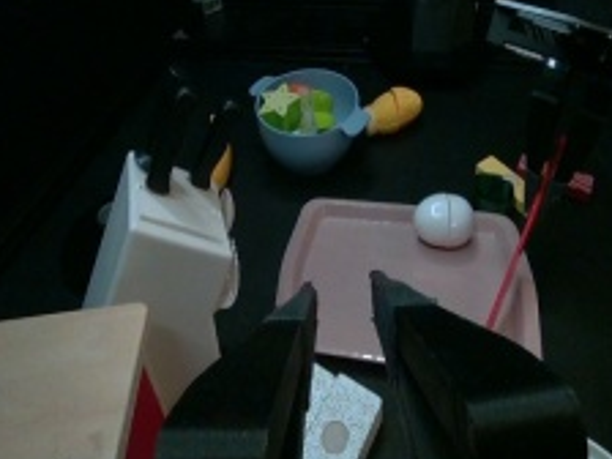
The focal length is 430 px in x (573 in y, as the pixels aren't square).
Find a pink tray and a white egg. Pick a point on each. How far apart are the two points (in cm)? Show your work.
Pink tray: pixel (334, 247), depth ≈ 43.7 cm
White egg: pixel (446, 219), depth ≈ 41.3 cm
Offset across the image ≈ 11.0 cm
Depth offset = 43.7 - 41.3 = 2.4 cm
Total distance = √(offset across the image² + depth offset²) = √(11.0² + 2.4²) = 11.3 cm
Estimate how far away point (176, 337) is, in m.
0.29
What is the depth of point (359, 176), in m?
0.51
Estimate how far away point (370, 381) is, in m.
0.34
